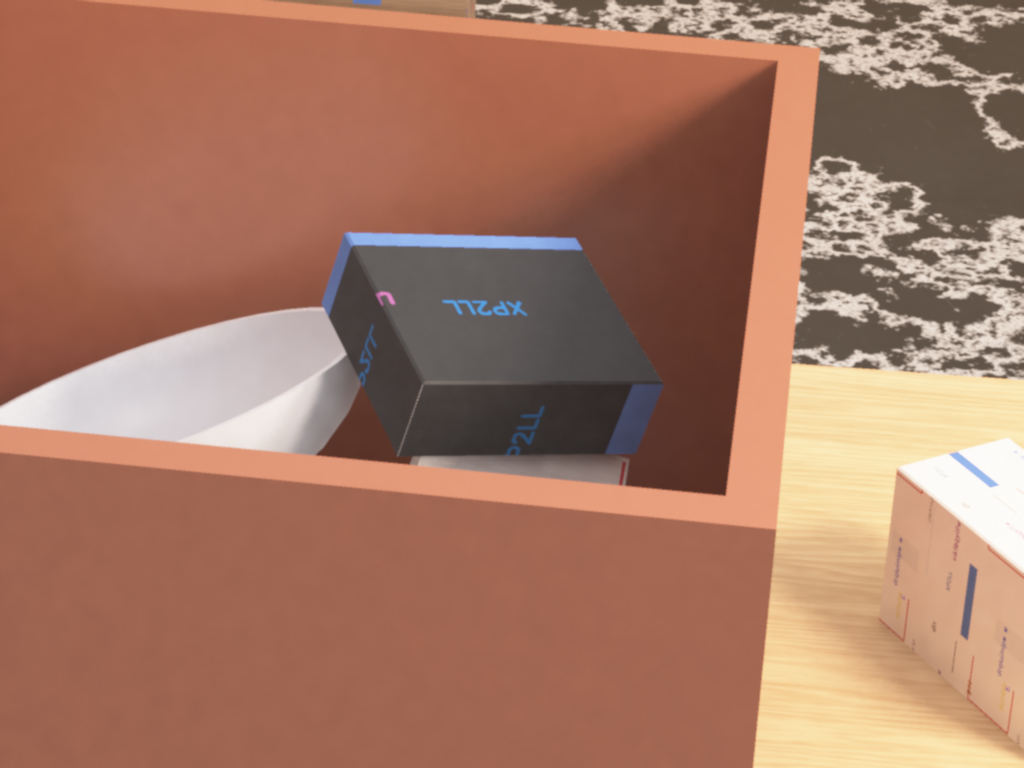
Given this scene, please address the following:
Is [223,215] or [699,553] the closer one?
[699,553]

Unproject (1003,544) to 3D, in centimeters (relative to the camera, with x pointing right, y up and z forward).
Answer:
(16.6, -5.4, 104.6)

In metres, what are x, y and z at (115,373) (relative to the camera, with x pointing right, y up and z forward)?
(-0.136, 0.004, 1.060)

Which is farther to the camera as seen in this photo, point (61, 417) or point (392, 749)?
point (61, 417)

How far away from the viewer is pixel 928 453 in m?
1.226

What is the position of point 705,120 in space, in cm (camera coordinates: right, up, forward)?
(6.4, 8.7, 102.2)

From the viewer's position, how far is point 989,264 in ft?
9.347

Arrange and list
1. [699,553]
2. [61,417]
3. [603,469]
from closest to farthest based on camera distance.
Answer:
[699,553], [603,469], [61,417]

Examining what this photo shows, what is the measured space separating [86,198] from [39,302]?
4.6 centimetres

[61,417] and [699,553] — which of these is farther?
[61,417]

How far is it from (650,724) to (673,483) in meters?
0.305

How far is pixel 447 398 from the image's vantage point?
36.19 inches

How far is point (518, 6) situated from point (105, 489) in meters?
2.595

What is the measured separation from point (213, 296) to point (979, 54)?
2.295m

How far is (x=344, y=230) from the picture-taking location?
1059mm

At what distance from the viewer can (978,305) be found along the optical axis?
109.37 inches

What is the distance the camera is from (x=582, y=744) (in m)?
0.799

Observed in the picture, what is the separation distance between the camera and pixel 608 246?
3.443ft

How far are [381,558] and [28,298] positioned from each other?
0.346m

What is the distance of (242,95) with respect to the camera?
1.038m

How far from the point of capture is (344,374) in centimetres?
96.1

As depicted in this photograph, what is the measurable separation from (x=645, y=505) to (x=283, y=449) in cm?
20.6

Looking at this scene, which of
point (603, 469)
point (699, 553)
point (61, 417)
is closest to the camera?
point (699, 553)
